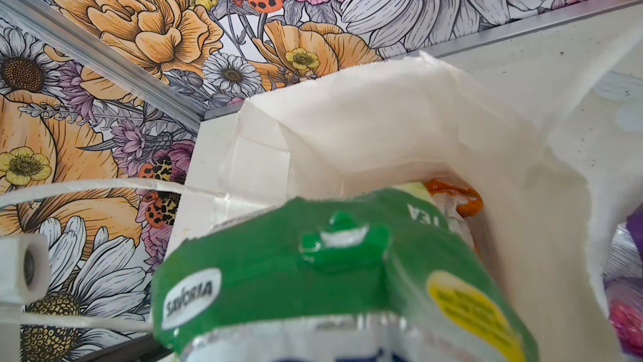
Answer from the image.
how far the green packet located at (x=369, y=327) from gripper fingers Answer: 1.9 in
